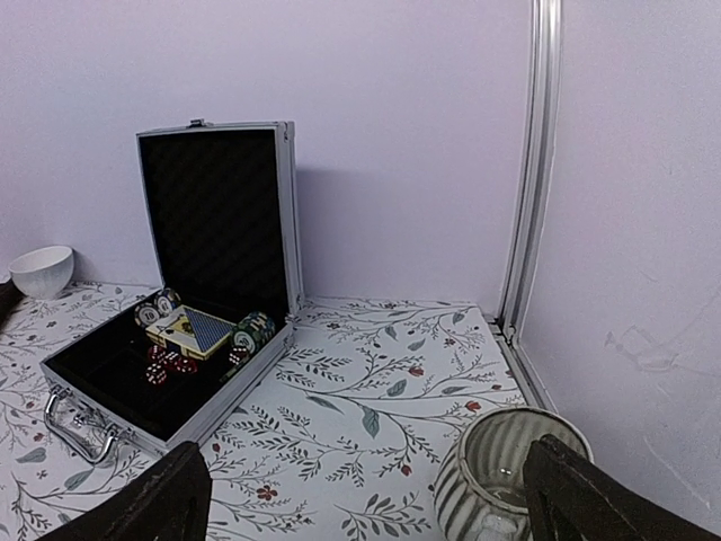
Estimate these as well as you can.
Which is closer: the spot at pixel (122, 386), the spot at pixel (447, 17)? The spot at pixel (122, 386)
Does the spot at pixel (310, 292) lie beyond 29 inches of the camera? No
Kindly provide the distance between the spot at pixel (95, 287) and the spot at pixel (122, 386). Measure in inches. 12.0 inches
need distance the spot at pixel (388, 366) to the spot at pixel (125, 407)
Measure in inches. 10.2 inches
How far apart, point to point, are the spot at pixel (447, 17) and the spot at pixel (310, 292) in inches? 16.3 inches
